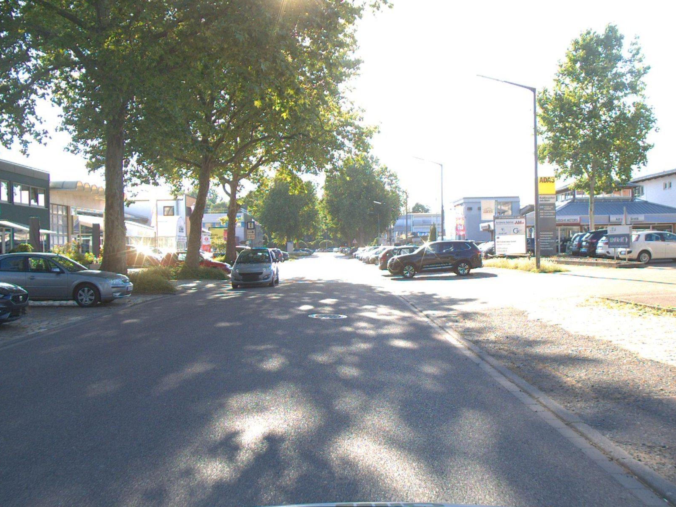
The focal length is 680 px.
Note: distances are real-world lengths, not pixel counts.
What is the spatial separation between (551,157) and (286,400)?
1567 inches

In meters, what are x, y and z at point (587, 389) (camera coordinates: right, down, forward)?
(2.73, 1.42, 7.42)

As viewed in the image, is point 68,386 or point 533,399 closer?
point 533,399

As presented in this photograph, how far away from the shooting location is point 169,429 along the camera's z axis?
230 inches

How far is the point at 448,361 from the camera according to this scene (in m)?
9.52

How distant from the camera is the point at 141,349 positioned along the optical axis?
10965mm

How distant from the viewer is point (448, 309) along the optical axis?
16.4 meters

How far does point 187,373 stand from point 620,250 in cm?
2945

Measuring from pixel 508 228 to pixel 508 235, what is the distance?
555 mm

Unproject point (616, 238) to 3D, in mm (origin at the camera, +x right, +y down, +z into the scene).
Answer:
(13293, -688, 32230)

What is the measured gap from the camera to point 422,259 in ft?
109

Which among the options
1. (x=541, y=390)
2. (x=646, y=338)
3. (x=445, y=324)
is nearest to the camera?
(x=541, y=390)

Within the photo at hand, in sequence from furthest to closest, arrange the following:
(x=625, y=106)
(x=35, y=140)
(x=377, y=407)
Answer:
(x=625, y=106) > (x=35, y=140) > (x=377, y=407)

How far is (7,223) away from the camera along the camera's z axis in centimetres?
4053

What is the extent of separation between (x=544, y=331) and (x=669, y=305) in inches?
137

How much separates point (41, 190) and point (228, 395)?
45435 mm

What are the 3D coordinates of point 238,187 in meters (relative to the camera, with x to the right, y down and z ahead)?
(-7.46, -4.71, 51.09)

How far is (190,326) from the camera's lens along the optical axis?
537 inches

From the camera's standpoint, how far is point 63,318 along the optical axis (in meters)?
16.4

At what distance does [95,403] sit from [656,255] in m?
31.1

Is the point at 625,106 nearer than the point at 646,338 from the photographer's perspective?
No

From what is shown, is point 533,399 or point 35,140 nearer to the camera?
point 533,399

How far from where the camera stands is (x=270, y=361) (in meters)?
9.40
